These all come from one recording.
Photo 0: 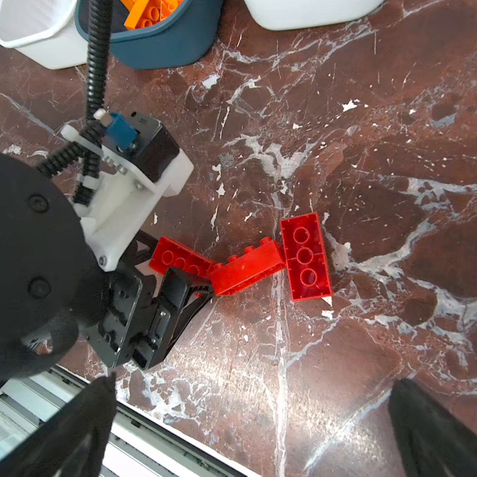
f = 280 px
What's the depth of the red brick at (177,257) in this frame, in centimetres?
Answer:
26.1 cm
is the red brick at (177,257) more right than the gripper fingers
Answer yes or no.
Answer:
no
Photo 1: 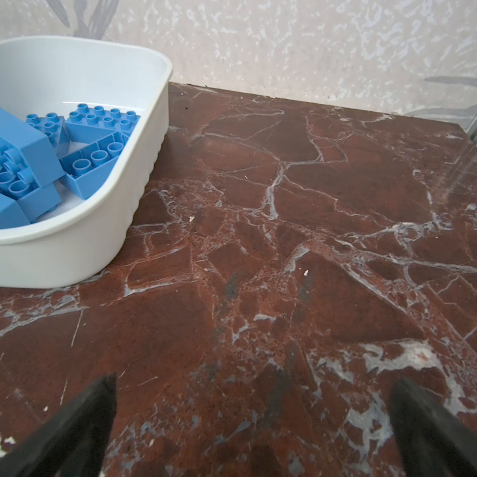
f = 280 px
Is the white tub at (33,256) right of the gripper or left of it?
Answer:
left
